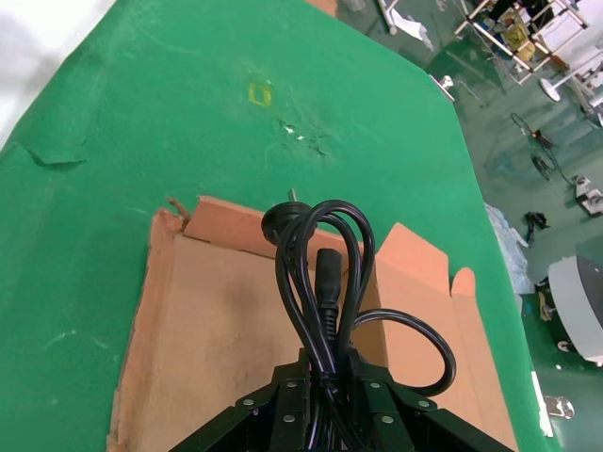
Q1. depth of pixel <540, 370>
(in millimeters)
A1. Approximately 1824 mm.

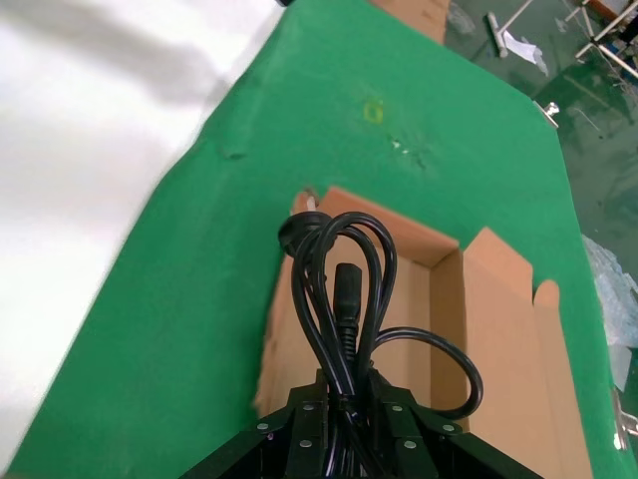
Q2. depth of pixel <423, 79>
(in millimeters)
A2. Approximately 706 mm.

